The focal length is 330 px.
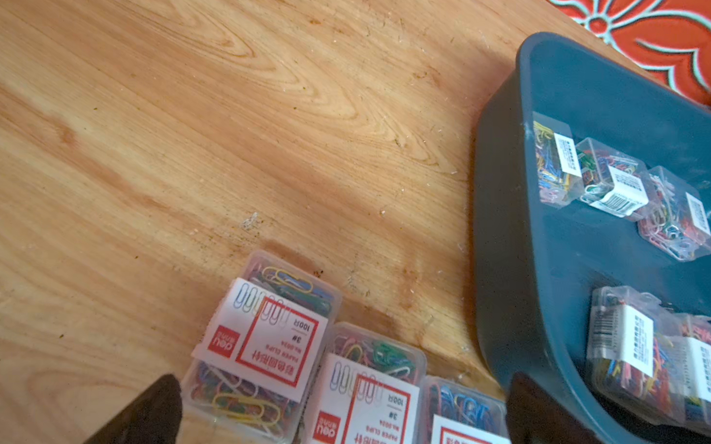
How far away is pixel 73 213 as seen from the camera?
159 millimetres

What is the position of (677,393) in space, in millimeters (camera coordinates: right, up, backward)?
(202, -101, -218)

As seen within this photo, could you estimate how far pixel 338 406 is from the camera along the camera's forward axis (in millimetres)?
147

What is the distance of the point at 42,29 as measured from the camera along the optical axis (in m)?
0.184

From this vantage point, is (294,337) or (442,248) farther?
(442,248)

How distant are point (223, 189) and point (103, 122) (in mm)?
75

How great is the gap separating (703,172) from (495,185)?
267mm

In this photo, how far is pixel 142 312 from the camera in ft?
0.508

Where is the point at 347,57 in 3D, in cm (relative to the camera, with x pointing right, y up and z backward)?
(-0.7, 12.6, -26.2)

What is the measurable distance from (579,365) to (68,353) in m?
0.291

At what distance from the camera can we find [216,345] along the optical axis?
0.139 meters

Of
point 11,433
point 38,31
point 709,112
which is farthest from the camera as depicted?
point 709,112

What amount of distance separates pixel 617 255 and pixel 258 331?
29.2 cm

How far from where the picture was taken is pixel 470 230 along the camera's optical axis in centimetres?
24.2

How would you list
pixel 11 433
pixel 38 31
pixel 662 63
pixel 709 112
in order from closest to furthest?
pixel 11 433 < pixel 38 31 < pixel 709 112 < pixel 662 63

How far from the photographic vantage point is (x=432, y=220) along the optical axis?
0.764 ft

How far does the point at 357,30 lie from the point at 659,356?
1.020ft

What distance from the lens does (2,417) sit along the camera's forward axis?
127 mm

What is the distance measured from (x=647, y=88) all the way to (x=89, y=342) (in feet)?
1.320

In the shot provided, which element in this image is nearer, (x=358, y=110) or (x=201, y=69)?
(x=201, y=69)

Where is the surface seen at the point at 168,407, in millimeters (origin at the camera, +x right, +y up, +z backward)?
(-52, -48, -91)

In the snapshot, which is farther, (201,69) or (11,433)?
(201,69)

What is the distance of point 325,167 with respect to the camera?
0.717ft
